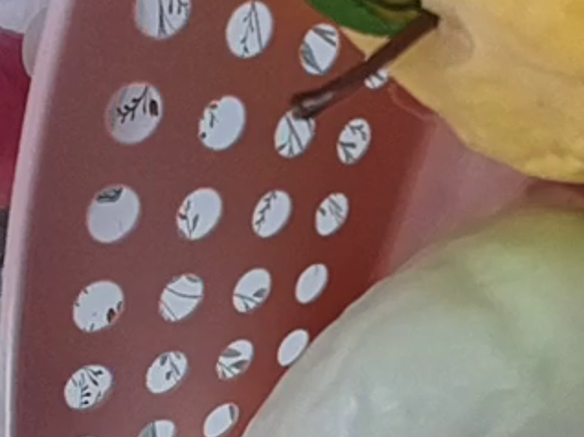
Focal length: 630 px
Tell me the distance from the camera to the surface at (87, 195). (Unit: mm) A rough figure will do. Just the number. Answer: 83
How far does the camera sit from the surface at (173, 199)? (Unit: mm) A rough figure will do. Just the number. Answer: 92
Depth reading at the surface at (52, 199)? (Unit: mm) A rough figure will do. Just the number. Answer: 79
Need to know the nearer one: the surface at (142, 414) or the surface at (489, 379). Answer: surface at (489, 379)
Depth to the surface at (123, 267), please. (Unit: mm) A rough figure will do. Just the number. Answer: 91
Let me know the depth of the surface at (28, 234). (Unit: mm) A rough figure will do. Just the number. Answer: 79
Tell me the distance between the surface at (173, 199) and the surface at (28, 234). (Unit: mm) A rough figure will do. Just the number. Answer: 22
